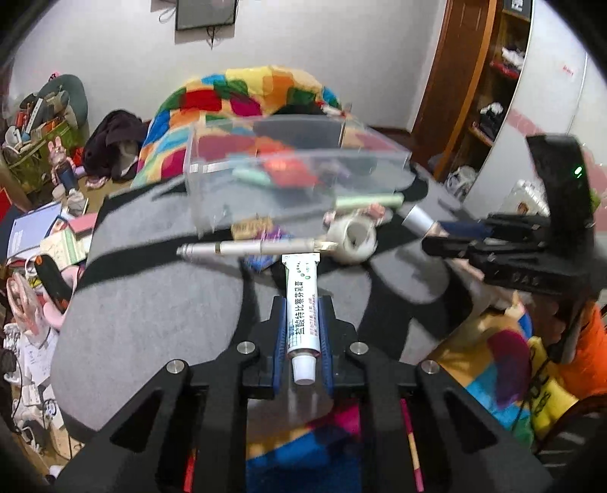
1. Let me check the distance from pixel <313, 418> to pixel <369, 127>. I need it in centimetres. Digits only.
249.4
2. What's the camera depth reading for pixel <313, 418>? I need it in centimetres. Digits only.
12.5
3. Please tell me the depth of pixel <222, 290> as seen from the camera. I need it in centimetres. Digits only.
17.7
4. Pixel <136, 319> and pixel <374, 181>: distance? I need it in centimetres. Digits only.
28.4
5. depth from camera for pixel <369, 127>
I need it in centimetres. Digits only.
212.5
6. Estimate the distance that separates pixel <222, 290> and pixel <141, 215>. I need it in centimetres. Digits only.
15.4
